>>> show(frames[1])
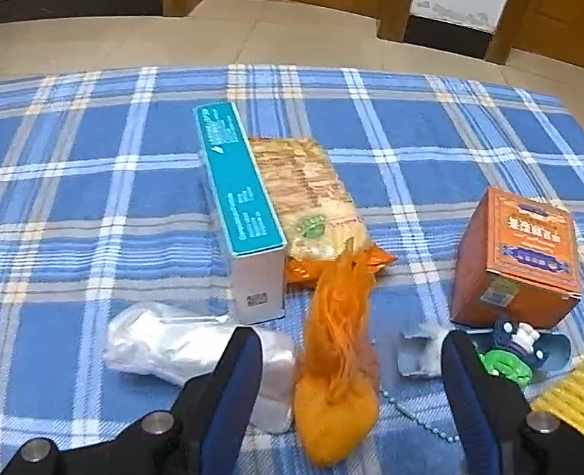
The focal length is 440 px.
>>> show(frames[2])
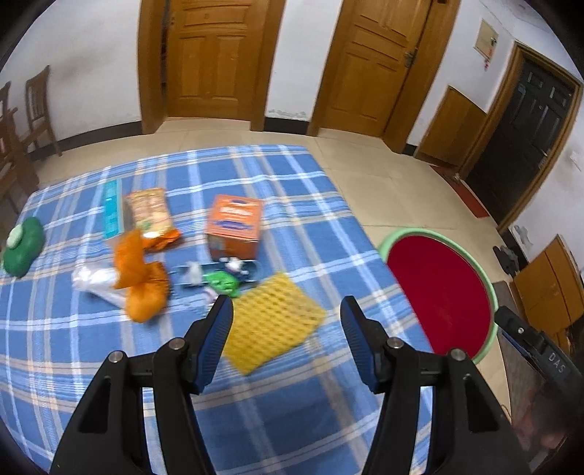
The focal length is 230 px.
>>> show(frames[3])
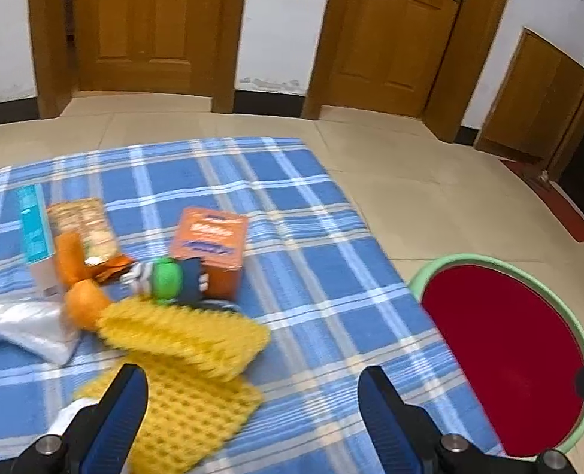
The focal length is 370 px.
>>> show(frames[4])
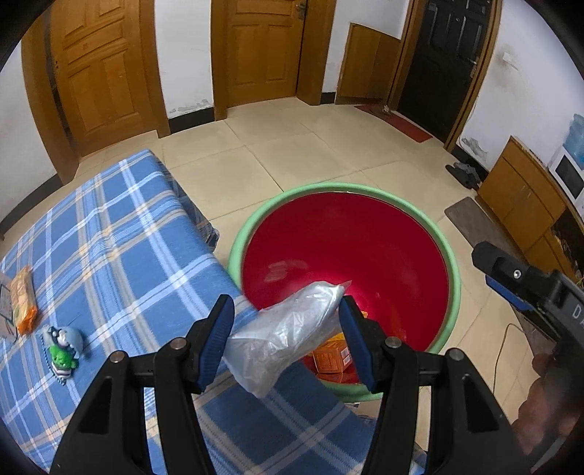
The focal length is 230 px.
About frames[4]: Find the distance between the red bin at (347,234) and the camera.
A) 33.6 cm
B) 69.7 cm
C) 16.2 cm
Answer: A
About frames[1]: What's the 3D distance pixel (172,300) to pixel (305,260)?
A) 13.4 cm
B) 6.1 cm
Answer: B
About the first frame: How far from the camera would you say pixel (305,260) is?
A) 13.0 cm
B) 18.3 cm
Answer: B
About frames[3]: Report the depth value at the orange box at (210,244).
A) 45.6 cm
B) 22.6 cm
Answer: B
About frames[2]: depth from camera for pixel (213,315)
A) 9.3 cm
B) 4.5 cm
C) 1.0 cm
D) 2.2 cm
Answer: A
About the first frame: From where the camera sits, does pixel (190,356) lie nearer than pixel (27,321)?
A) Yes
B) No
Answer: A
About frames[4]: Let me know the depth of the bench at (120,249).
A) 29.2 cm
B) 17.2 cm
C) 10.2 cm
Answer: B
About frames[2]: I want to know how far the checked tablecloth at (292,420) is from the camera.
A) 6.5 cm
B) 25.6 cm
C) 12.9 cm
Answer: C
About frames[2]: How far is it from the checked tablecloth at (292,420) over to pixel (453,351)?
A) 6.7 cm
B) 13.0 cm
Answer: B
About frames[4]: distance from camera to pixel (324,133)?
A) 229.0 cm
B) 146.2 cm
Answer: B
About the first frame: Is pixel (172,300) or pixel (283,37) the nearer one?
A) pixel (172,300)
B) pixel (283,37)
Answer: A
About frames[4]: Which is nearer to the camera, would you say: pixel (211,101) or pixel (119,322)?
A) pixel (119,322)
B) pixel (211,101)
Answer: A
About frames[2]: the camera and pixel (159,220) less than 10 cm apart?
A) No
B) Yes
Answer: A
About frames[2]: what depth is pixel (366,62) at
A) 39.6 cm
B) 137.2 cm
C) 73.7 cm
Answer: B
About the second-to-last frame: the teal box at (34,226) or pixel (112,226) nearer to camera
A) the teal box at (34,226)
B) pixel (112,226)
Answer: A
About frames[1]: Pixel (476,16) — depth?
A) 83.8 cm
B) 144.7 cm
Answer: B
